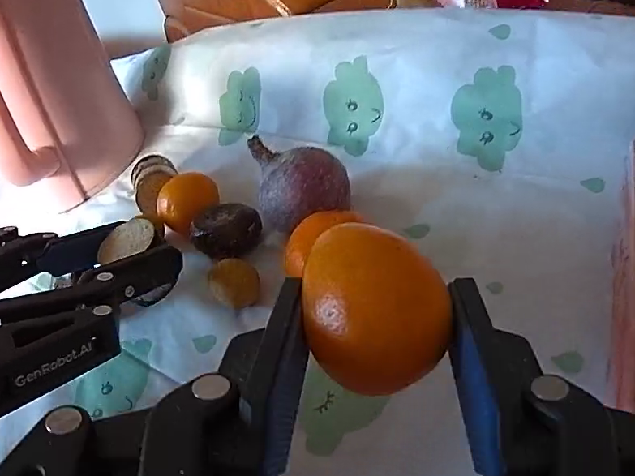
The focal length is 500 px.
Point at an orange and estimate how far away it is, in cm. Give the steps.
Position in the image: (375, 302)
Opposite edges: (302, 309), (450, 309)
Apparent size = 450 - 302 = 148 px
True size ≈ 3.1 cm
Distance = focal length * true size / apparent size = 500 * 3.1 / 148 = 10.5 cm
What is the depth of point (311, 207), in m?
0.238
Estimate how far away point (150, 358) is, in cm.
21.1
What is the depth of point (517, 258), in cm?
22.5
